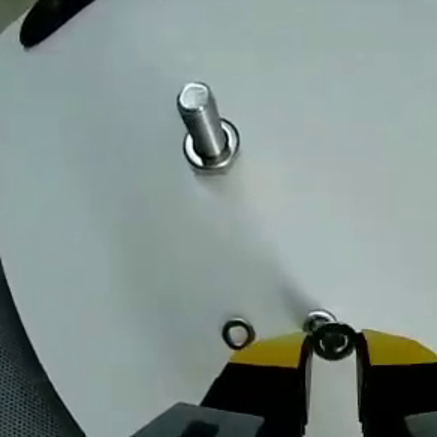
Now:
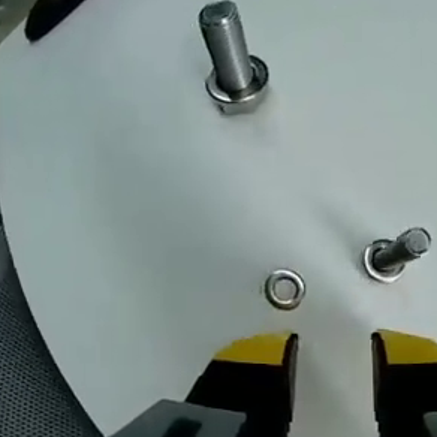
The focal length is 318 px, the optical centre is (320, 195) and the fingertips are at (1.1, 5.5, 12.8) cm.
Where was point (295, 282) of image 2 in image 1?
[248, 329]
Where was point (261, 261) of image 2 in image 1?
[220, 310]
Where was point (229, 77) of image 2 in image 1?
[204, 145]
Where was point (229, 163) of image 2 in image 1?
[200, 221]
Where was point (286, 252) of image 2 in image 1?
[242, 306]
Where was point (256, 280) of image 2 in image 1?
[216, 325]
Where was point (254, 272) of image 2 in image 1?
[215, 318]
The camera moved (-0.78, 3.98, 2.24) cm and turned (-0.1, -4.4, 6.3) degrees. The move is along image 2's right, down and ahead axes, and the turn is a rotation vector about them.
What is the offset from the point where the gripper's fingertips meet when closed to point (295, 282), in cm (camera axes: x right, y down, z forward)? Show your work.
Same point in image 1: (248, 329)
Lens distortion: too large to triangulate
Depth ≈ 14.6 cm
Right of the camera = (x - centre x) * depth / focal length = (295 - 320) * 14.6 / 318 = -1.1 cm
Down from the camera = (y - centre y) * depth / focal length = (282 - 195) * 14.6 / 318 = 4.0 cm
Offset = (right, down, depth) - fingertips = (-1.1, 4.0, 14.6) - (1.1, 5.5, 12.8) = (-2.2, -1.5, 1.8) cm
Would closing now pinch that exact spot? no
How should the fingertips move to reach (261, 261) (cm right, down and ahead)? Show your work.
Same point in image 1: (220, 310)
Lens distortion: too large to triangulate
Depth ≈ 14.9 cm
Right of the camera ≈ -2.9 cm
Down from the camera ≈ 3.2 cm
Offset = (right, down, depth) - fingertips = (-2.9, 3.2, 14.9) - (1.1, 5.5, 12.8) = (-4.0, -2.3, 2.1) cm
Would closing now pinch that exact spot? no
